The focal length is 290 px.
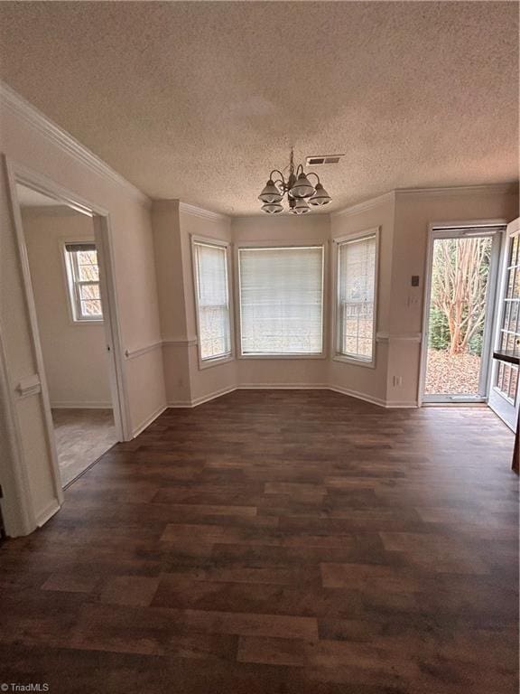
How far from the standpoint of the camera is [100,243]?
271cm

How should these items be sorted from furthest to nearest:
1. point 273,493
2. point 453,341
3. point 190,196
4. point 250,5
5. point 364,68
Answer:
1. point 453,341
2. point 190,196
3. point 273,493
4. point 364,68
5. point 250,5

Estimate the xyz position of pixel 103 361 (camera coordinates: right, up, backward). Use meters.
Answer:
(-2.12, -0.19, -3.93)

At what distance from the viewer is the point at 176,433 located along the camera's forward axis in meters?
3.18

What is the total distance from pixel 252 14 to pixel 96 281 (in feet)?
11.3

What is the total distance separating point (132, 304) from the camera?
10.3ft

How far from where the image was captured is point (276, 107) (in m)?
1.82

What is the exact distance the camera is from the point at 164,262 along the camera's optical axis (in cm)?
372

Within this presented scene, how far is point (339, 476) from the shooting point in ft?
7.68

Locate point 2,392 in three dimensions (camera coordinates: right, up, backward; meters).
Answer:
(-1.49, -0.26, -1.68)

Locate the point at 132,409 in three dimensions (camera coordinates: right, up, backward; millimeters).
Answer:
(-1362, -669, -3094)

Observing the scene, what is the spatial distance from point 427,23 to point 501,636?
2.68 metres

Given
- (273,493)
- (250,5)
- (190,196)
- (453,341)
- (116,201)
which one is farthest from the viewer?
(453,341)

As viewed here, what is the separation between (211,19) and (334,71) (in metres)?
0.67

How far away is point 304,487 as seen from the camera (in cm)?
221

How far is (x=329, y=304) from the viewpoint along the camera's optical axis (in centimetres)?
438

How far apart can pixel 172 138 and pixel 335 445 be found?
2.95 metres

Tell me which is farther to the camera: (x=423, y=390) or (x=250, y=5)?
(x=423, y=390)

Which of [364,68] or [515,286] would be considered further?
[515,286]

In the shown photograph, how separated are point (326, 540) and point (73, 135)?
3224 millimetres

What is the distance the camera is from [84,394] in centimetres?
400

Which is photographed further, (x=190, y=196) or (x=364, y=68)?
(x=190, y=196)

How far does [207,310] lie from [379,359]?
2448mm
